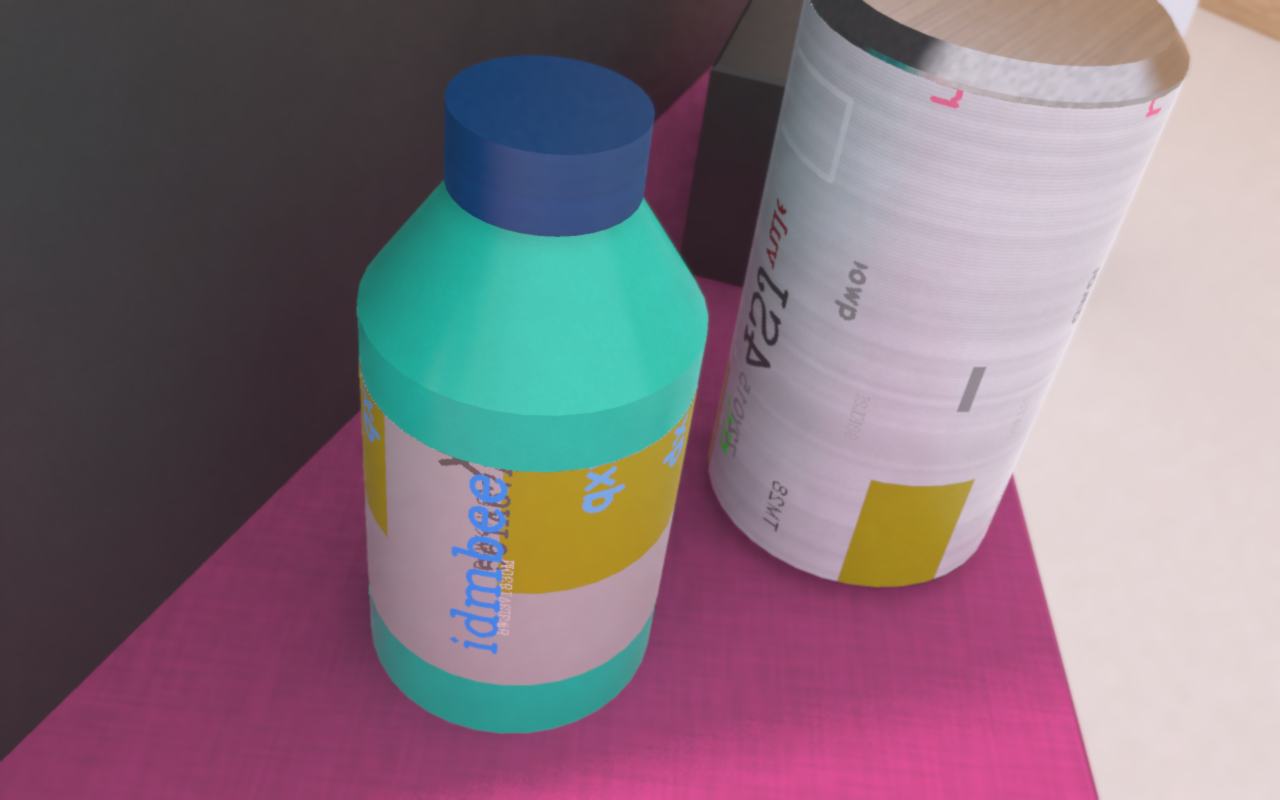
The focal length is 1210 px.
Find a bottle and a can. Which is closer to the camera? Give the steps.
Bottle: pixel (526, 402), depth ≈ 17.4 cm
Can: pixel (926, 266), depth ≈ 20.6 cm
Comparison: 17.4 < 20.6
Closer to the camera: bottle
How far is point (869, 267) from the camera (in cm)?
21.0
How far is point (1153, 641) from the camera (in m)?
1.413
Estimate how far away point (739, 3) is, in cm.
45.9
